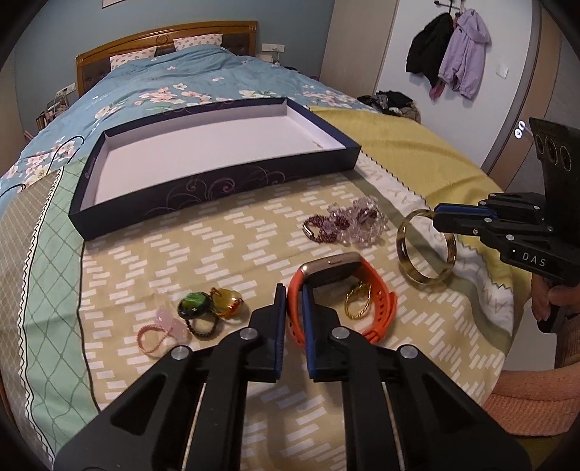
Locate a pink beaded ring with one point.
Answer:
(160,332)

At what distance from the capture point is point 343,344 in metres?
0.072

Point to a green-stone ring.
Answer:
(194, 306)

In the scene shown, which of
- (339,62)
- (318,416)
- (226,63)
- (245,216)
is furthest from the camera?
(339,62)

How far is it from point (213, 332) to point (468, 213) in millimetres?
203

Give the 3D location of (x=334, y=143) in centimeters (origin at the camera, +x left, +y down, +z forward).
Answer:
(-5.4, -11.6, 26.9)

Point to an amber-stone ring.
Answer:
(227,301)

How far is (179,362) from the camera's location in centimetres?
5.9

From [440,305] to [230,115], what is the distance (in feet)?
1.169

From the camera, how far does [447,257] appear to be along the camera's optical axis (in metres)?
0.180

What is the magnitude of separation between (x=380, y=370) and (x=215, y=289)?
0.099m

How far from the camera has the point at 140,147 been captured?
0.761ft

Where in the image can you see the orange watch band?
(377, 290)

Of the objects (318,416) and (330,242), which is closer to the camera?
(318,416)

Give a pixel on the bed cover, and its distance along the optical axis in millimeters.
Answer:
(218, 254), 152 millimeters

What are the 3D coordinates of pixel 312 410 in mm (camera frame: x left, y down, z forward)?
(-11, 96, 92)

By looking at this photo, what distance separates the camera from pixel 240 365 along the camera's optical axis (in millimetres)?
63

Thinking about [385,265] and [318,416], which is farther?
[385,265]

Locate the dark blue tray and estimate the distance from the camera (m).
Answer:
(218, 192), 0.182 m

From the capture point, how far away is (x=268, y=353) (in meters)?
0.072

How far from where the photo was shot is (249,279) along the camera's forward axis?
5.63 inches

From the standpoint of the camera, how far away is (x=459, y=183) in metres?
0.291

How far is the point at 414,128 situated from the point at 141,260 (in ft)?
1.911
